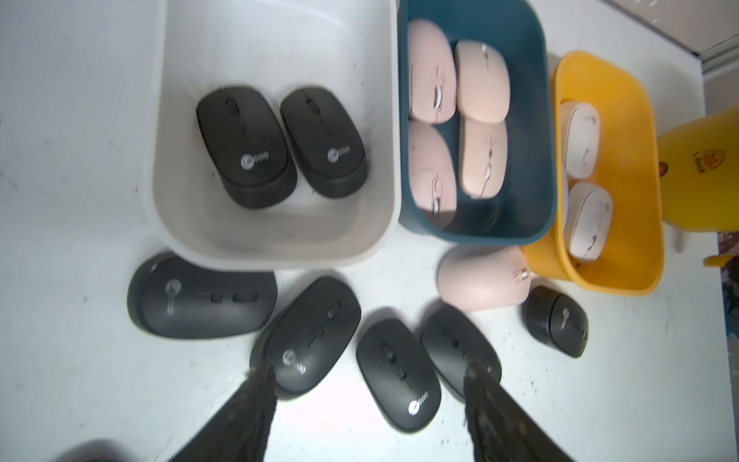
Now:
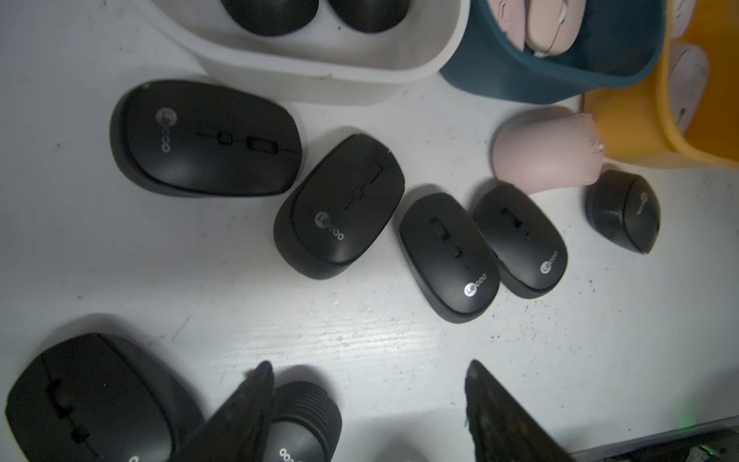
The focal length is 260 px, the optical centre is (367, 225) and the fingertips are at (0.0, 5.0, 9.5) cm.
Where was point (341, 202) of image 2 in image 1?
[305, 341]
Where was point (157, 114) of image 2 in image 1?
[166, 286]
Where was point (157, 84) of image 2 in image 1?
[165, 264]
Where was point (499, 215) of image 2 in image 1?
[441, 336]
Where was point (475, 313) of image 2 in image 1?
[419, 427]
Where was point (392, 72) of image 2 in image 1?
[344, 259]
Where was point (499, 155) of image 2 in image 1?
[443, 281]
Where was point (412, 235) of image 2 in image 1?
[365, 359]
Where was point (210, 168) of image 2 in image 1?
[202, 321]
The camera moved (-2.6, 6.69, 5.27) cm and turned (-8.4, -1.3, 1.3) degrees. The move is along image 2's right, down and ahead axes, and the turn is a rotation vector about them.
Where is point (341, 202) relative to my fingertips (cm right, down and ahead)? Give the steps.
In image 1: (305, 341)
Lens distortion: small, but non-square pixels can throw off triangulation
Estimated depth ≈ 16.0 cm
Right of the camera = (x − centre x) × depth ÷ focal length = (341 − 367) × 16.0 ÷ 260 = -1.6 cm
Down from the camera = (y − centre y) × depth ÷ focal length = (202 − 225) × 16.0 ÷ 260 = -1.4 cm
From the fingertips = (right, down, depth) − fingertips = (-1.6, -1.4, 16.0) − (0.0, 5.0, 9.5) = (-1.6, -6.4, 6.5) cm
Is that point where the fingertips would close? no
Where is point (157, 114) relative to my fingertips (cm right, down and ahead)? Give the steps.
In image 1: (166, 286)
Lens distortion: small, but non-square pixels can throw off triangulation
Estimated depth ≈ 12.8 cm
Right of the camera ≈ -10.4 cm
Down from the camera ≈ -5.1 cm
From the fingertips = (right, down, depth) − fingertips = (-10.4, -5.1, 12.8) − (0.0, 5.0, 9.5) = (-10.4, -10.1, 3.3) cm
Is that point where the fingertips would close? no
